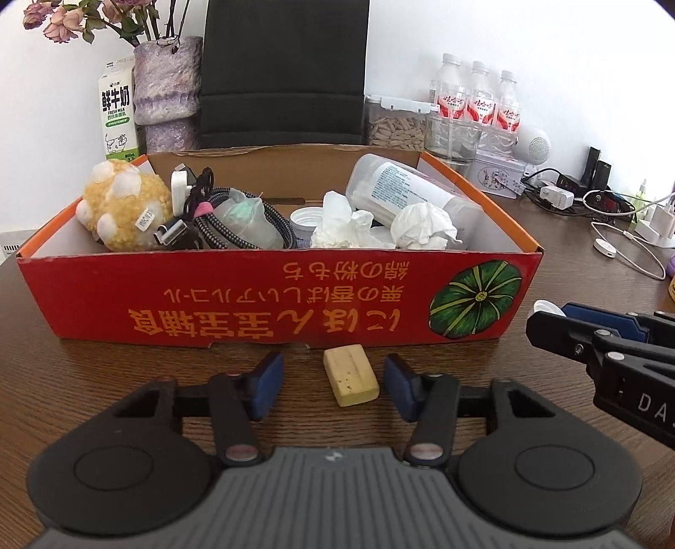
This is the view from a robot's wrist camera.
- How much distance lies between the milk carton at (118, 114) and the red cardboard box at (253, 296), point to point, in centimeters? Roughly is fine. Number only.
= 53
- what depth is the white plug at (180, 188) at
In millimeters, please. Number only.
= 166
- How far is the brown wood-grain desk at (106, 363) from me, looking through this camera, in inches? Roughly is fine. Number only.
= 6
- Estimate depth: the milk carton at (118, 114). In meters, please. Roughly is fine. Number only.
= 0.41
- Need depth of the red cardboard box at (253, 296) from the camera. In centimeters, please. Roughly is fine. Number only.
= 15
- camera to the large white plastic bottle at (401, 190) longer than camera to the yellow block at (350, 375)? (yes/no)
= Yes.
